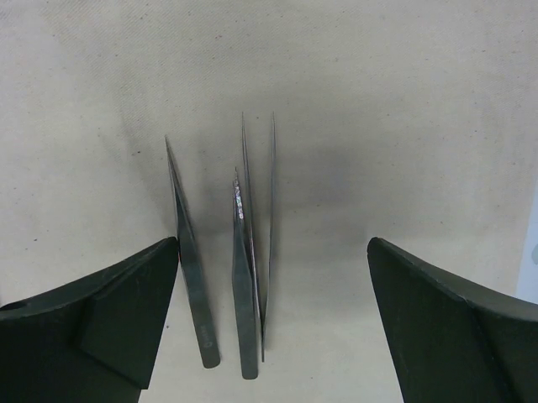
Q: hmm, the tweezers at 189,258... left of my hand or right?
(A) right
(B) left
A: B
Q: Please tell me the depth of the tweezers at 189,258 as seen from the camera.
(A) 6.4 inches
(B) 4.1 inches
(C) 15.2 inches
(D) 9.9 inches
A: A
